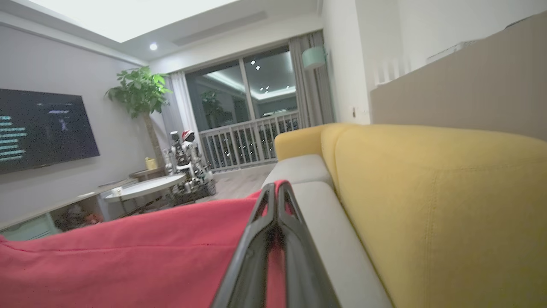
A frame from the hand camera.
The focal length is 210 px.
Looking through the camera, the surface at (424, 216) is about 36 centimeters away.
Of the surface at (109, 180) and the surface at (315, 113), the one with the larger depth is the surface at (315, 113).
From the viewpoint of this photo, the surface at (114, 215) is 231 centimeters away.
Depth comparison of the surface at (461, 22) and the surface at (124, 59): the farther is the surface at (124, 59).
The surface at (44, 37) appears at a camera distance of 215 centimeters.
